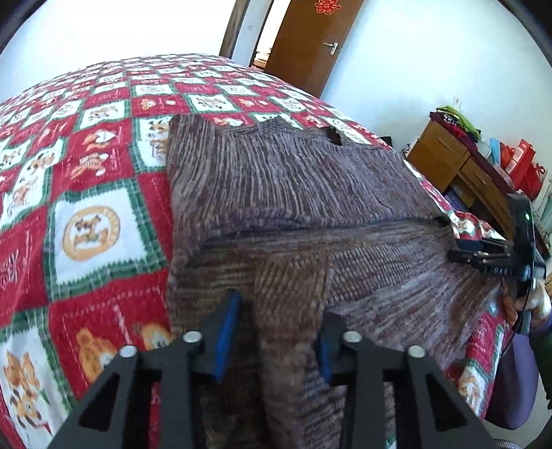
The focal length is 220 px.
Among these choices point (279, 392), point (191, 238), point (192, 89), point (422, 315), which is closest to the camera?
point (279, 392)

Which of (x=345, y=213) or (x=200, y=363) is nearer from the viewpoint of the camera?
(x=200, y=363)

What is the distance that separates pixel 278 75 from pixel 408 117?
1639mm

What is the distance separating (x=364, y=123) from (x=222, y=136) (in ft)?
6.84

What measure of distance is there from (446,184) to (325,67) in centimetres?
166.6

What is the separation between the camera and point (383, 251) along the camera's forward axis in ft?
0.66

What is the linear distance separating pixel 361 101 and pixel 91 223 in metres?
2.28

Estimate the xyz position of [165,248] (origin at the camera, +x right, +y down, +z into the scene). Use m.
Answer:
(-0.073, 0.015, 0.132)

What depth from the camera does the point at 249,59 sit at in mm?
3335

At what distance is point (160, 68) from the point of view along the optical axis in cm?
50.6

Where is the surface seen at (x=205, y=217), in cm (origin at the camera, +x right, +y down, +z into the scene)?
(-4.8, -0.5, 14.5)

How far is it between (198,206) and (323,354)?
125 mm

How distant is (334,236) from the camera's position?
189 millimetres

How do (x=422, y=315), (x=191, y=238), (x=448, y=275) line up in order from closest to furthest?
1. (x=191, y=238)
2. (x=422, y=315)
3. (x=448, y=275)

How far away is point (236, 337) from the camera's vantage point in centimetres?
10.9

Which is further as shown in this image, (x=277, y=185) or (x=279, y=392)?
(x=277, y=185)

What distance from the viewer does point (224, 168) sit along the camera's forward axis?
0.620ft

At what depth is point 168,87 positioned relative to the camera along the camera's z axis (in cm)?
35.3

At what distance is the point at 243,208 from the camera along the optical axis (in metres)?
0.17

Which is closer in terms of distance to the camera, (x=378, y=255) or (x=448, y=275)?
(x=378, y=255)

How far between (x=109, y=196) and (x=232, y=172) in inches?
4.37

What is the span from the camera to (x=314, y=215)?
197 mm

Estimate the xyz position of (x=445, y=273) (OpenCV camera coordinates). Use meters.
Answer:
(0.223, 0.059, 0.222)
